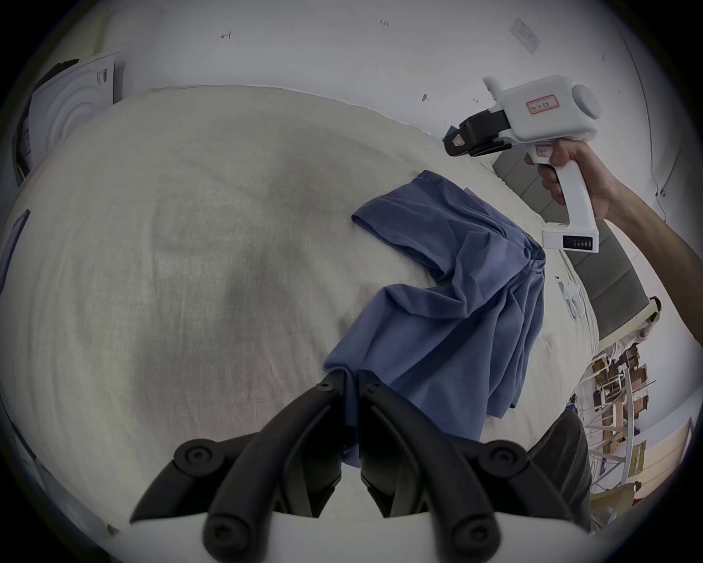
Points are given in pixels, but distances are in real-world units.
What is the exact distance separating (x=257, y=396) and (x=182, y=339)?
59 millimetres

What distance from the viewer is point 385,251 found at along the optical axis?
0.640 feet

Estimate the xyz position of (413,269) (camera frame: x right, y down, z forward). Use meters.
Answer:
(0.060, -0.013, 0.195)

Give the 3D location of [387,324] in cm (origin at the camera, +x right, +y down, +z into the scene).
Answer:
(2.6, 3.1, 14.9)

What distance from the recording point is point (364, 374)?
0.337ft

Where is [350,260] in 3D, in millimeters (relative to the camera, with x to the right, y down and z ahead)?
(-1, -18, 176)

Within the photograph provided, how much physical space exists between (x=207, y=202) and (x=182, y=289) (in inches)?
3.79

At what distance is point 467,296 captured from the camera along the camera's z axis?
0.166 metres

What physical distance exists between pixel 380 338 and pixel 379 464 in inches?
3.36

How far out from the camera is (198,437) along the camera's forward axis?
0.073m

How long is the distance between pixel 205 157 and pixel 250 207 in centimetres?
13.9

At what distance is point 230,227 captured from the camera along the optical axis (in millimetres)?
154

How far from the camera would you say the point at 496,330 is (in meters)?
0.167

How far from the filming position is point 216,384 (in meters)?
0.094

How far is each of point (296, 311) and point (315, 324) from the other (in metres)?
0.016

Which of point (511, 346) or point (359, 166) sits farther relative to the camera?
point (359, 166)

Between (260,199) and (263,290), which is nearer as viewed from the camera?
(263,290)

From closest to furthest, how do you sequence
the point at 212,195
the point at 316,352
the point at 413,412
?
the point at 413,412 < the point at 316,352 < the point at 212,195

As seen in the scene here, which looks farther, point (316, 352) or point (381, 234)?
point (381, 234)

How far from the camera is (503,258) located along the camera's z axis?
0.634ft

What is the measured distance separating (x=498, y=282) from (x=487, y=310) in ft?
0.110

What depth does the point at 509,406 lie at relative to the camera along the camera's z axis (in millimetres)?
149

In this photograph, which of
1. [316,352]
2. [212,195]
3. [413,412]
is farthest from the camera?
[212,195]
